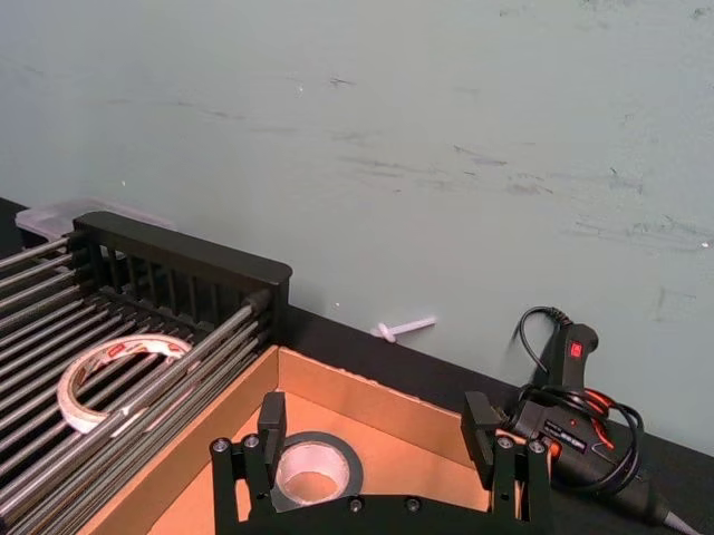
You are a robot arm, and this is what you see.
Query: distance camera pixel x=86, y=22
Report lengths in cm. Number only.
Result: 45.0
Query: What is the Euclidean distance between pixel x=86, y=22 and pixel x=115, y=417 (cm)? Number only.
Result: 43.8
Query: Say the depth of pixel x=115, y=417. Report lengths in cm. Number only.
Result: 21.4
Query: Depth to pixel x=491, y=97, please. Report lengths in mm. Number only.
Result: 304
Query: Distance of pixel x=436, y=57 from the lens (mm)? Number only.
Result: 310
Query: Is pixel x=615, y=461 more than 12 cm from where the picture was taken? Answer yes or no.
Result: yes
